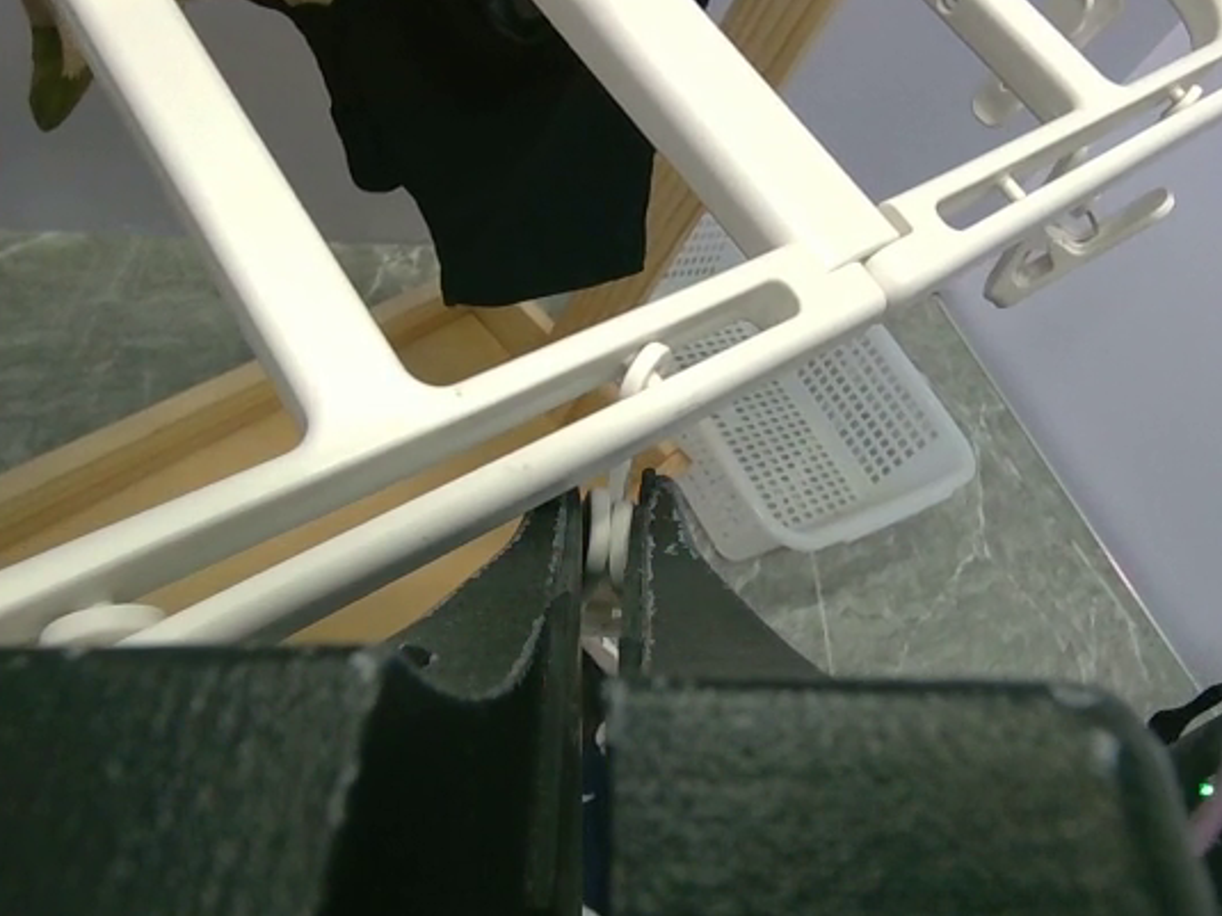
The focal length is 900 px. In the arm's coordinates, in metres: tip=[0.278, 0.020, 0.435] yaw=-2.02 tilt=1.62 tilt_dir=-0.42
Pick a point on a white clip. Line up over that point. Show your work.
White clip: pixel (1079, 5)
Where the gripper would land: (621, 493)
Error right in the picture ≈ 0.116 m
Error up in the picture ≈ 0.177 m
Picture right, in the arm's axes = (cos(yaw), sin(yaw)) = (cos(-2.02), sin(-2.02)) = (-0.434, -0.901)
Picture up, in the arm's axes = (-sin(yaw), cos(yaw)) = (0.901, -0.434)
Move = error right × picture right + error up × picture up = 0.116 × (-0.434, -0.901) + 0.177 × (0.901, -0.434) = (0.109, -0.181) m
New position = tip + move = (0.278, 0.020) + (0.109, -0.181) = (0.387, -0.161) m
Distance to move = √(0.109² + (-0.181)²) = 0.211 m
Lined up before the move (within 0.02 m)? 0.211 ≥ 0.02, so no
